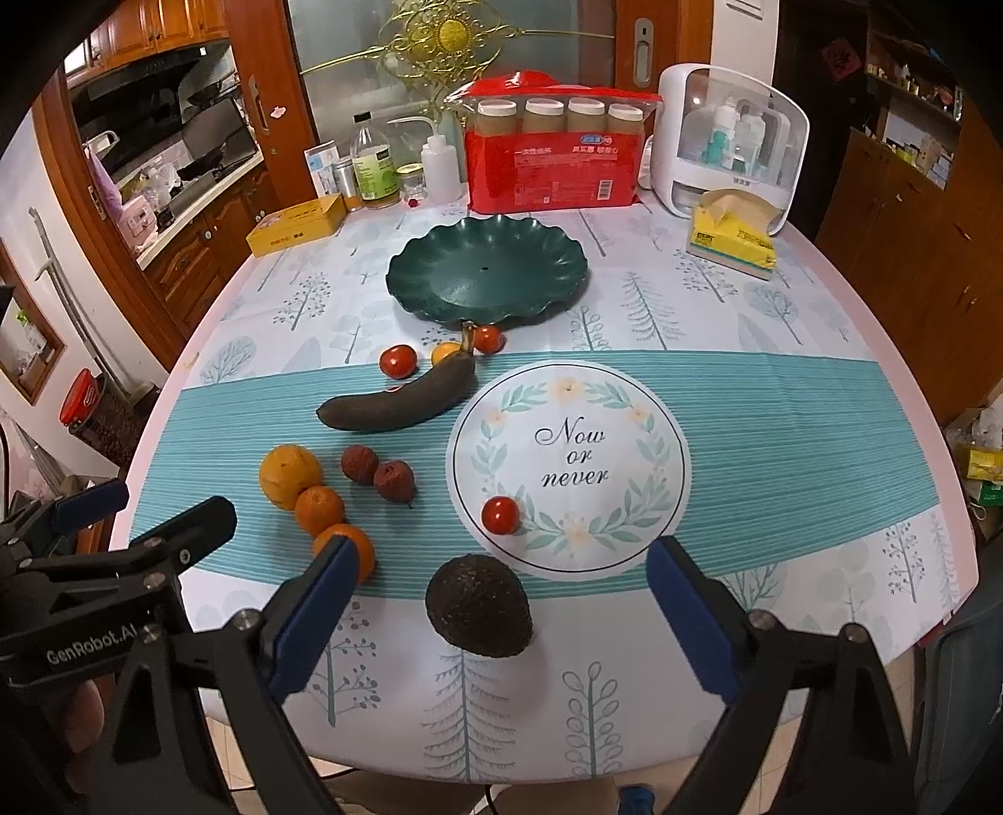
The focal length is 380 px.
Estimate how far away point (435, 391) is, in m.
0.312
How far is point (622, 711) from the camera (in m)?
0.195
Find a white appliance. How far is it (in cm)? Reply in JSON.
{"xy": [701, 131], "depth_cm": 45.4}
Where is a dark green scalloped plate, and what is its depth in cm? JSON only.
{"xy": [499, 267], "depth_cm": 44.4}
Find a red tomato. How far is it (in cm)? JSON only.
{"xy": [499, 516], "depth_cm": 25.8}
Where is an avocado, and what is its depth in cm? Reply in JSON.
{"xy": [475, 598], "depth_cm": 19.8}
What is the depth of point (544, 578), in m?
0.253
